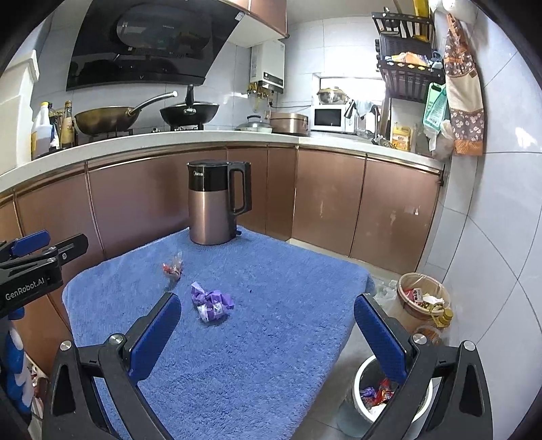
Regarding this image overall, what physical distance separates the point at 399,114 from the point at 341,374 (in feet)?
5.65

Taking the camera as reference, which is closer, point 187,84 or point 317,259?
point 317,259

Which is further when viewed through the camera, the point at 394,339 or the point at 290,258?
the point at 290,258

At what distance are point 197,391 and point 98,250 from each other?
53.6 cm

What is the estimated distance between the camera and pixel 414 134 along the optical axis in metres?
1.11

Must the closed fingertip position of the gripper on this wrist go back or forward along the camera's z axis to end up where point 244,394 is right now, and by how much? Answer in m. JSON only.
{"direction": "forward", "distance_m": 0.085}

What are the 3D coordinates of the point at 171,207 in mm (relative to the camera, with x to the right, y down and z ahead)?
(-340, -99, 683)

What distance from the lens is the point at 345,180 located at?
1.12 metres

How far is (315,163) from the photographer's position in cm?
120.2

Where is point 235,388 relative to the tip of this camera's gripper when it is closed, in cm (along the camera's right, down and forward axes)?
(-4.4, 16.9, 9.2)

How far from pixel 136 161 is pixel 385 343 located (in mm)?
696

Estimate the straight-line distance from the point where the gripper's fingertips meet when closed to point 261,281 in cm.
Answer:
33.0

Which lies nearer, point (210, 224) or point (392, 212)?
point (210, 224)

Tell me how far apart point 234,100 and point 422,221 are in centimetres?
154.3

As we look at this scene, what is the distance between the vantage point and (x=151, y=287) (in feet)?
1.32

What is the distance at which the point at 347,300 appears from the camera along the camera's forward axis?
394 mm

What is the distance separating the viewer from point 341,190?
1.16 meters

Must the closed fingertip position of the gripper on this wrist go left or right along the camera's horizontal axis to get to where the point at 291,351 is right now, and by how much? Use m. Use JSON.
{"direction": "right", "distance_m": 0.036}

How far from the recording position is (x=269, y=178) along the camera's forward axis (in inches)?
43.47

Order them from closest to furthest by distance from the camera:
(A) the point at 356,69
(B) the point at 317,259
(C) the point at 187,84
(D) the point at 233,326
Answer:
1. (D) the point at 233,326
2. (B) the point at 317,259
3. (C) the point at 187,84
4. (A) the point at 356,69

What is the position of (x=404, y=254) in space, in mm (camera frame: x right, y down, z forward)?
(809, 109, 1031)

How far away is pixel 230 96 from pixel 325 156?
88.2 centimetres

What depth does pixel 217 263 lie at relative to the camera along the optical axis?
509 mm

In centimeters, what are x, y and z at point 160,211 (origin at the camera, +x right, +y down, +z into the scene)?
(-37.0, -8.4, 65.0)

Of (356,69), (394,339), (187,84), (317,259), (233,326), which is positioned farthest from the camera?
(356,69)

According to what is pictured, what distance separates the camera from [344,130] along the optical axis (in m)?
1.44

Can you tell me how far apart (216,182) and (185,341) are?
40.7 cm
